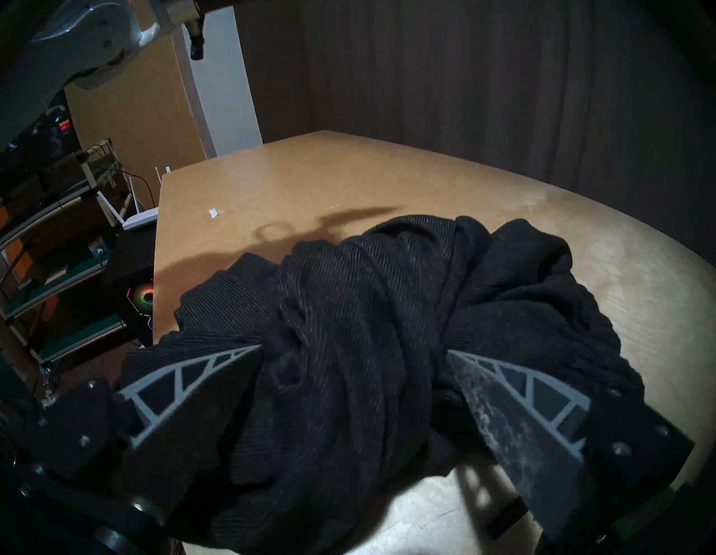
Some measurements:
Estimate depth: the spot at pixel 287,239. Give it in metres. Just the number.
0.365
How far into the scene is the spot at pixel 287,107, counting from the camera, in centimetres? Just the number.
182.9
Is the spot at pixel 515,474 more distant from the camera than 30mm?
yep
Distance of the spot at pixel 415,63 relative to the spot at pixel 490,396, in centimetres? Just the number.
135.7
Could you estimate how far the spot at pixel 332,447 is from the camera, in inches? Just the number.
3.3
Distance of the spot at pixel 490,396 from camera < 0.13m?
yep
